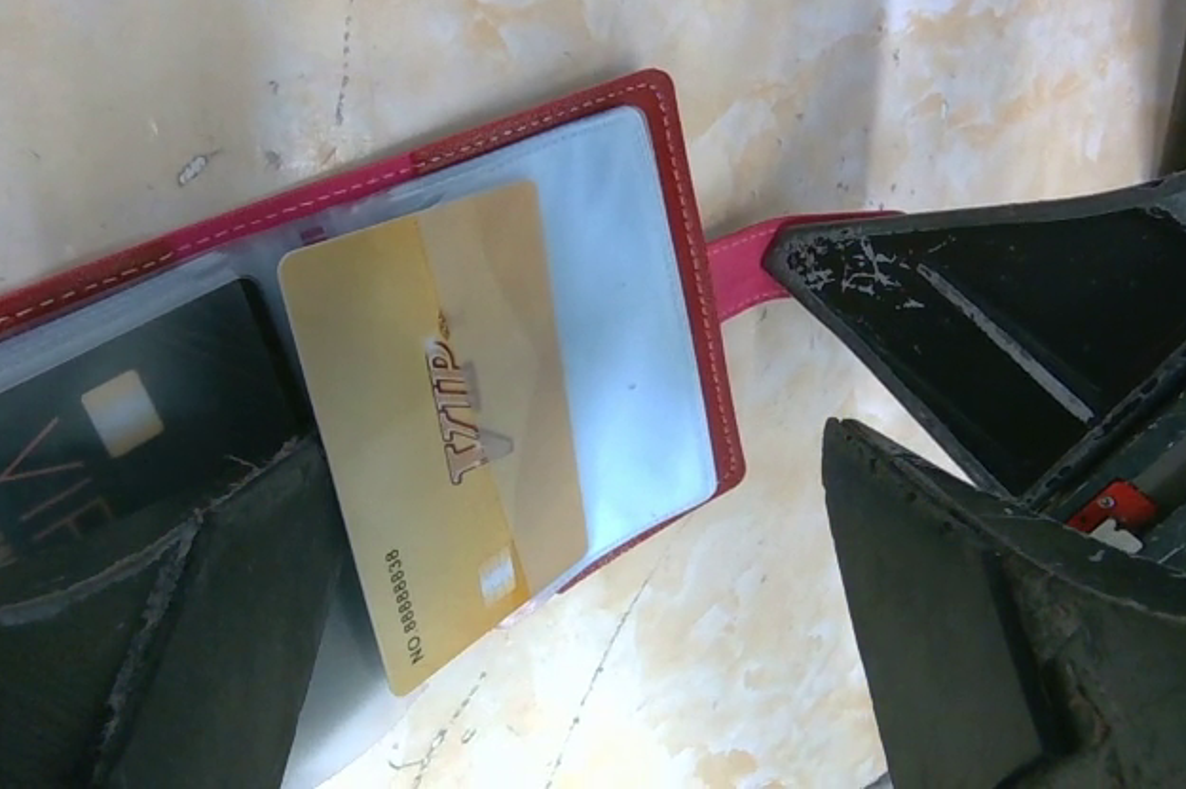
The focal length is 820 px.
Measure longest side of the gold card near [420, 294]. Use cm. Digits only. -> 7.7
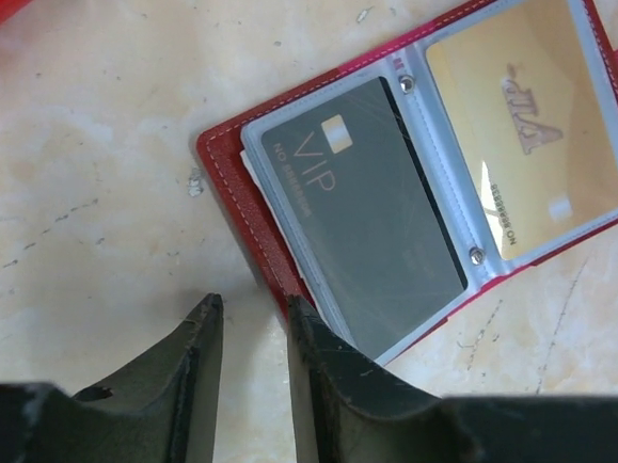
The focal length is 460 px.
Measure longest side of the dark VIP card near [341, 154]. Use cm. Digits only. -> 8.6
